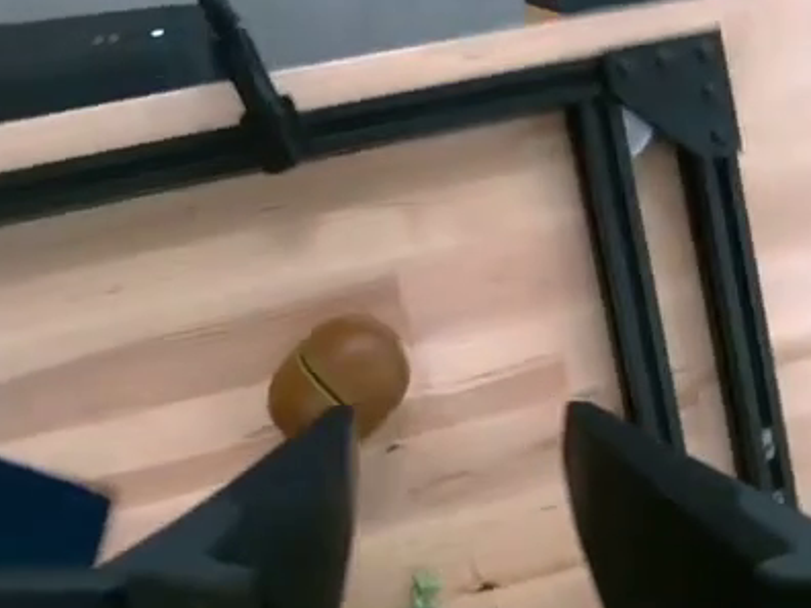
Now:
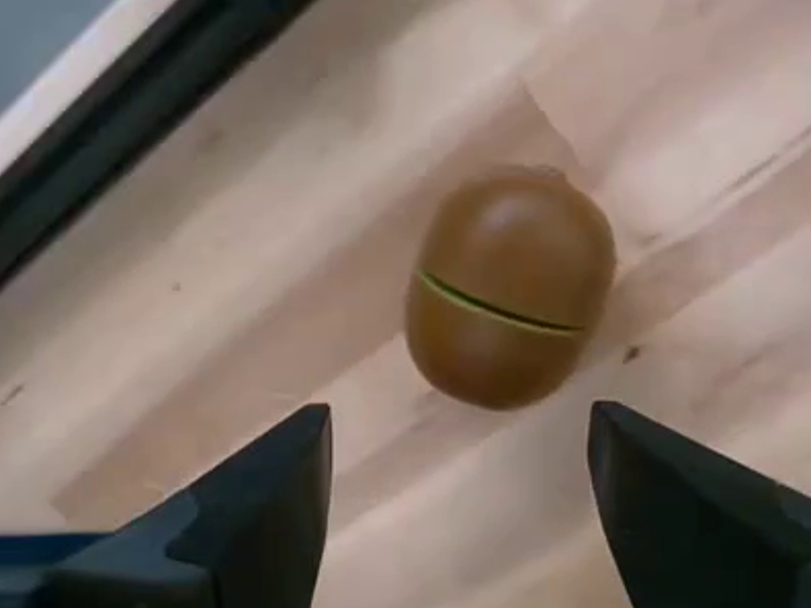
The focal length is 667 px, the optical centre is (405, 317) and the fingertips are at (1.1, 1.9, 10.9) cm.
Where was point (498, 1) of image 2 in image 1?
[402, 220]
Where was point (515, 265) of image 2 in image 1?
[356, 375]
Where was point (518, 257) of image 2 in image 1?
[360, 371]
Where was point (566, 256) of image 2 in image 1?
[385, 381]
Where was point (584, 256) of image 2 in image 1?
[394, 384]
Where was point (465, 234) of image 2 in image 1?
[335, 345]
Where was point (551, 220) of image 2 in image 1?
[385, 357]
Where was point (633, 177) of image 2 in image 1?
[431, 350]
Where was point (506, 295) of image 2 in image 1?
[344, 390]
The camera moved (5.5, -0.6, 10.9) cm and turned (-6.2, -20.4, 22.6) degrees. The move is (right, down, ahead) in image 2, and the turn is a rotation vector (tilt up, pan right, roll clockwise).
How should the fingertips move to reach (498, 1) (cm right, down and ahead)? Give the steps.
Same point in image 1: (402, 220)
Lens distortion: small
Corrected for the turn = (402, 220) rotated by (6.2, 20.4, -22.6) degrees = (589, 99)
Disparity in y = 99 − 1 = 98 px
Pixels from centre = 99 − 317 = -218 px
Depth = (focal length × move down − pixels from centre × move ahead) / disparity = (667 × (-0.6) − (-218) × 10.9) / 98 = (-400.2 − (-2376.2)) / 98 = 1976 / 98 = 20.2 cm
Right of the camera = (x − centre x) × depth / focal length = (498 − 405) × 20.2 / 667 = 2.8 cm
Down from the camera = (y − centre y) × depth / focal length = (1 − 317) × 20.2 / 667 = -9.6 cm
Offset = (right, down, depth) − fingertips = (2.8, -9.6, 20.2) − (1.1, 1.9, 10.9) = (1.7, -11.5, 9.3) cm
Between the fingers? no
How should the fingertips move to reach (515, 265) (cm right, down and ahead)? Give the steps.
Same point in image 1: (356, 375)
Lens distortion: small
Corrected for the turn = (356, 375) rotated by (6.2, 20.4, -22.6) degrees = (605, 272)
Disparity in x = 605 − 515 = 90 px
Pixels from centre = 605 − 405 = 200 px
Depth = (focal length × move right − pixels from centre × move ahead) / disparity = (667 × 5.5 − 200 × 10.9) / 90 = (3668.5 − 2180) / 90 = 1488.5 / 90 = 16.5 cm
Right of the camera = (x − centre x) × depth / focal length = (515 − 405) × 16.5 / 667 = 2.7 cm
Down from the camera = (y − centre y) × depth / focal length = (265 − 317) × 16.5 / 667 = -1.3 cm
Offset = (right, down, depth) − fingertips = (2.7, -1.3, 16.5) − (1.1, 1.9, 10.9) = (1.6, -3.2, 5.6) cm
Between the fingers? no
